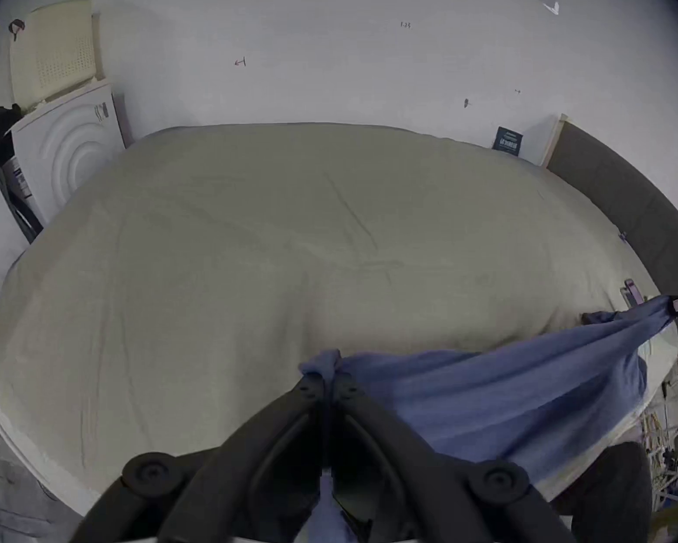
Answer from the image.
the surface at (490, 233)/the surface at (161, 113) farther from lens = The surface at (161, 113)
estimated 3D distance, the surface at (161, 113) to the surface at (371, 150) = 997 millimeters
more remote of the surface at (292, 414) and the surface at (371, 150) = The surface at (371, 150)
